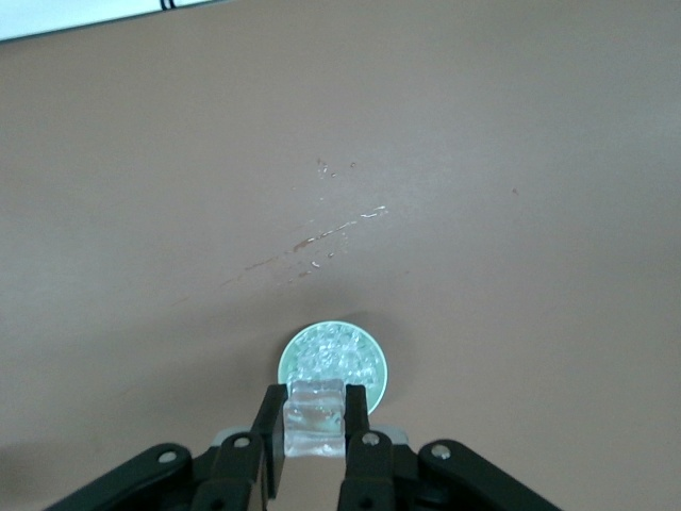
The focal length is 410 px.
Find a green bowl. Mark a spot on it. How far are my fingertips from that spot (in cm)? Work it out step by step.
Where the fingertips would meet: pixel (315, 407), depth: about 16.4 cm
Green bowl: pixel (330, 350), depth: about 52.7 cm
Ahead = object depth - fingertip depth = 52.7 - 16.4 = 36.3 cm
Right of the fingertips: about -0.5 cm
Down from the fingertips: about 6.0 cm
Straight-line distance = sqrt(ahead^2 + right^2 + down^2) = sqrt(36.3^2 + (-0.5)^2 + 6.0^2) = 36.8 cm
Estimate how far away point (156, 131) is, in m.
0.541
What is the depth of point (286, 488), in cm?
56.7
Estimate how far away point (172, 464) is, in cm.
10.5
